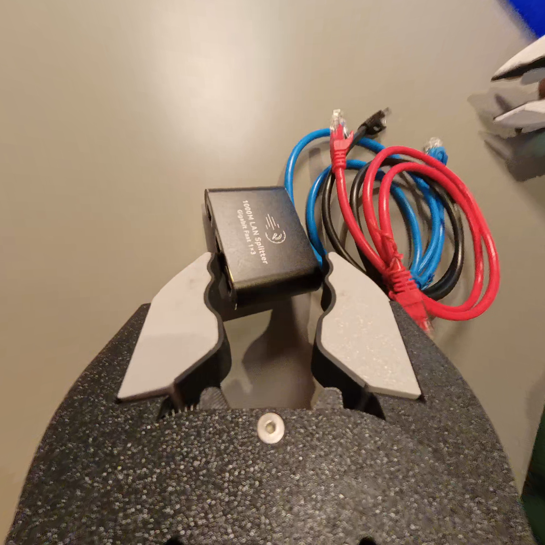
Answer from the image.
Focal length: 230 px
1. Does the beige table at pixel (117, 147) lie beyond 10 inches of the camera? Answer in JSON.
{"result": false}
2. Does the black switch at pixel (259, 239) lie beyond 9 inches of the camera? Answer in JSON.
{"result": false}
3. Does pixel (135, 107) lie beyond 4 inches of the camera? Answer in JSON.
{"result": true}
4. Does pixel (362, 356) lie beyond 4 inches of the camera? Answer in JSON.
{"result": false}
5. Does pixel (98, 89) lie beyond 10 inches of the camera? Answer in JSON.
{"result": false}
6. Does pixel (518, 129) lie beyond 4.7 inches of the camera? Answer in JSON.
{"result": true}
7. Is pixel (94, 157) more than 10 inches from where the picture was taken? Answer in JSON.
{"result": false}
